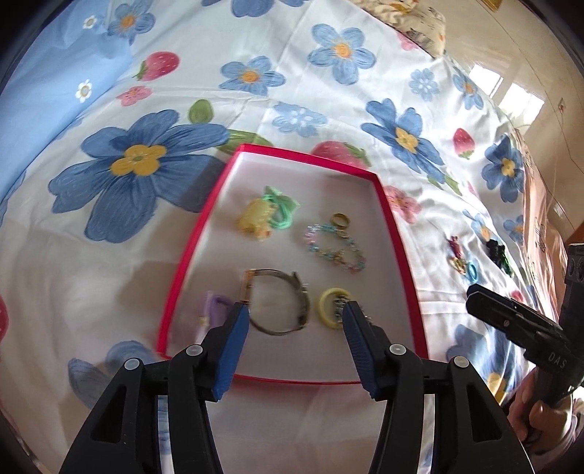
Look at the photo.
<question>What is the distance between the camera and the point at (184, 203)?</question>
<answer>The camera is 22.1 cm from the point at (184, 203).</answer>
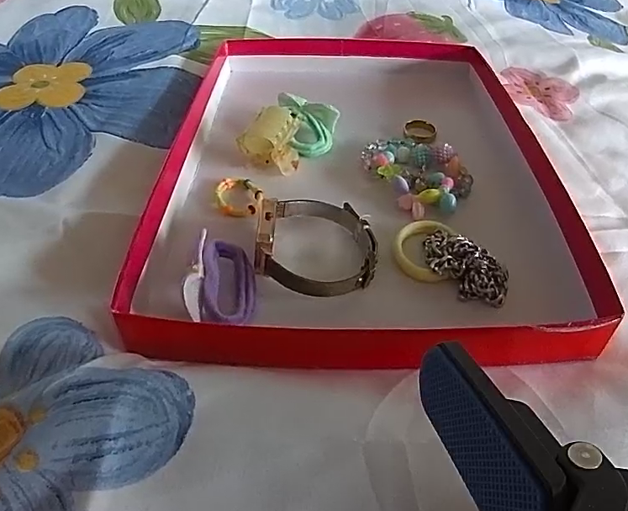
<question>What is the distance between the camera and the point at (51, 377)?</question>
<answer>The camera is 17.5 cm from the point at (51, 377).</answer>
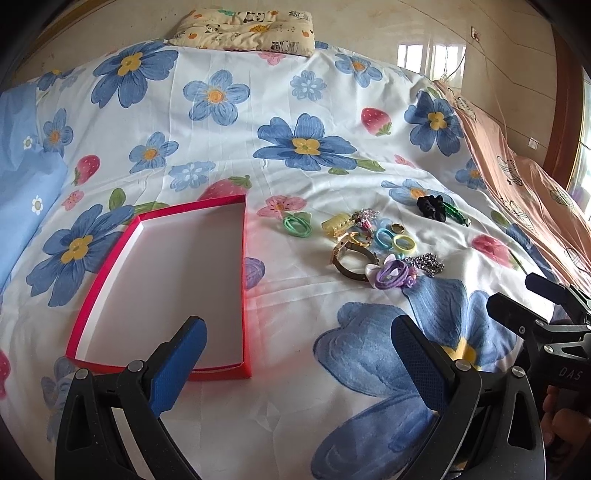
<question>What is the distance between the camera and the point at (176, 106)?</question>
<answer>The camera is 43.9 cm from the point at (176, 106).</answer>
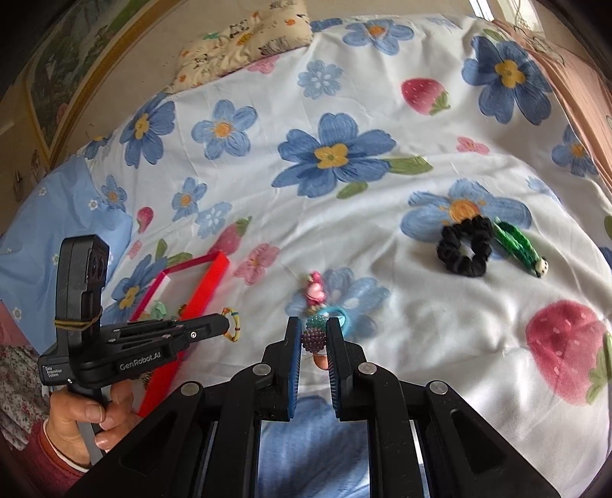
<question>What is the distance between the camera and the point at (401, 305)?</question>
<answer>The camera is 20.9 cm from the point at (401, 305).</answer>
